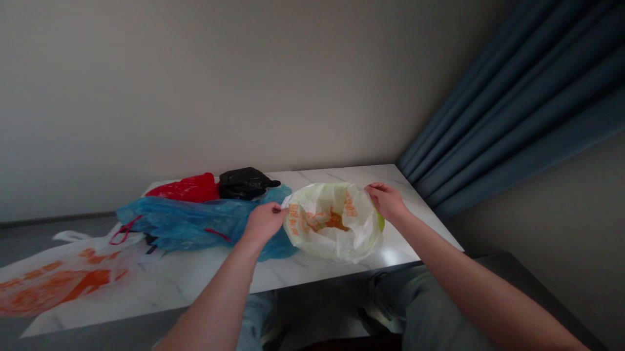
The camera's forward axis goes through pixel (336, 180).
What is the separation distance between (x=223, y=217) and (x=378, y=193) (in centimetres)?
47.9

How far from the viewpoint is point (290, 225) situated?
375 millimetres

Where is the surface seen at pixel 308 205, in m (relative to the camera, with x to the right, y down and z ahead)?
(-0.080, 0.095, 0.441)

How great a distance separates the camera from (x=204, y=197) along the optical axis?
0.549 meters

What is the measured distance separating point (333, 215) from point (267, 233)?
11.83 inches

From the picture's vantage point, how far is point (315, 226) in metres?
0.485

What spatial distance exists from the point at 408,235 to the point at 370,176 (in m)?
0.555

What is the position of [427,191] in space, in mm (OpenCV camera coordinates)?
(433, 72, 728)

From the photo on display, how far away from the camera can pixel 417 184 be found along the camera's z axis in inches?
30.22

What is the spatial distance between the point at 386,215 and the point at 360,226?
2.73 inches

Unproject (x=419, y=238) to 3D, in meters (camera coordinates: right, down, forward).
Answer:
(0.161, 0.147, 0.294)

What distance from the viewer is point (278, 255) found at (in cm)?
45.9

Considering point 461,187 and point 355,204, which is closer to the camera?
point 355,204

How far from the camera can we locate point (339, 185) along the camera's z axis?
0.470m

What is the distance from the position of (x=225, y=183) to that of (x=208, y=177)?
0.406 ft

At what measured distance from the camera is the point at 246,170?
62.3cm

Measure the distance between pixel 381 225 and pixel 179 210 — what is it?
56.0 cm

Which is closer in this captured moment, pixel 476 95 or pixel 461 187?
pixel 476 95

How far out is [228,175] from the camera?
58.7 centimetres

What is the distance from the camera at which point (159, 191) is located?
525 millimetres
